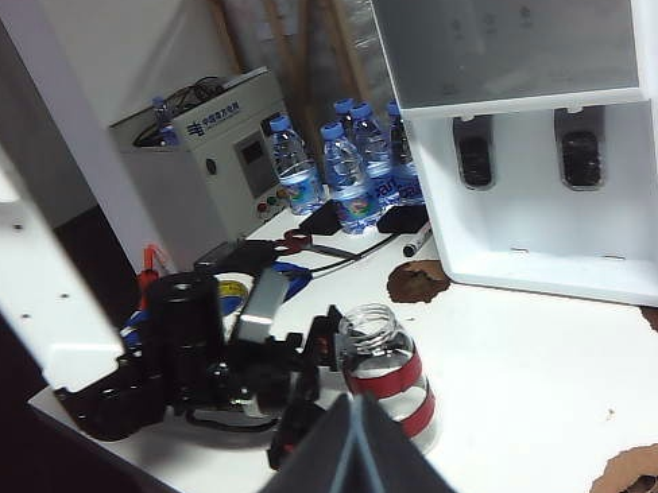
Q: The spot at pixel <444, 22> is how far from the camera?
A: 53.0 centimeters
Q: Could you estimate how far the spot at pixel <166, 396> is from the camera?
A: 53.1 centimeters
Q: Q: distance between the spot at pixel <139, 37> and the spot at pixel <583, 330>?
A: 214.8 centimeters
Q: Guess how far the spot at pixel <583, 330> is from the lens.
A: 58.0 centimeters
Q: how far away is the spot at pixel <139, 37> from the camera in this shot
A: 230.7 centimeters
